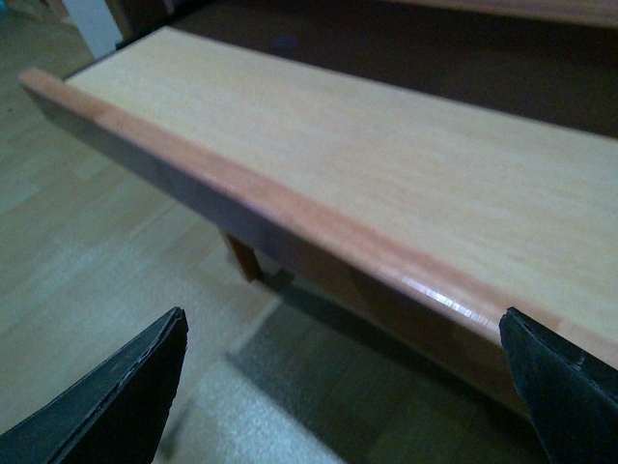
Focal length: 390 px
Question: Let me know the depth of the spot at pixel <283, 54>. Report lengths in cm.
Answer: It's about 32.3 centimetres away.

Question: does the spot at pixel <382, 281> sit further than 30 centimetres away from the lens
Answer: No.

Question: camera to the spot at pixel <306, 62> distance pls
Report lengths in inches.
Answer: It's about 12.2 inches away.

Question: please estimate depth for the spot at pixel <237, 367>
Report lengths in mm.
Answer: It's about 845 millimetres away.

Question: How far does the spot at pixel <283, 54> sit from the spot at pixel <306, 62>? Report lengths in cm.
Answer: Straight line: 2.8 centimetres.

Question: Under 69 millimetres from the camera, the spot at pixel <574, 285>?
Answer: No.

